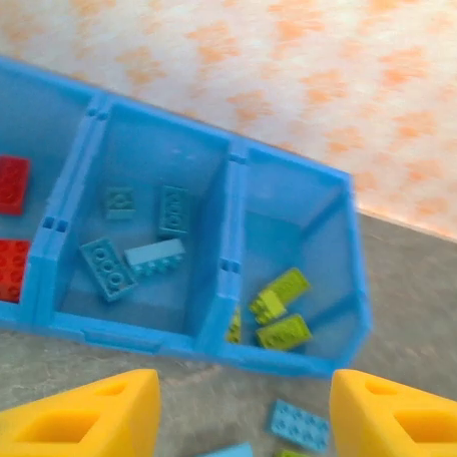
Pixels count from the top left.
Prompt: Which of the light blue brick at 162,256 or the red studded plastic brick at 7,189 could be slid left, as the camera sees it, without getting any closer to the other?
Response: the red studded plastic brick

Prompt: Suppose the light blue brick at 162,256 is moved to where the red studded plastic brick at 7,189 now sits. Which way does it go in the image, right or left?
Response: left

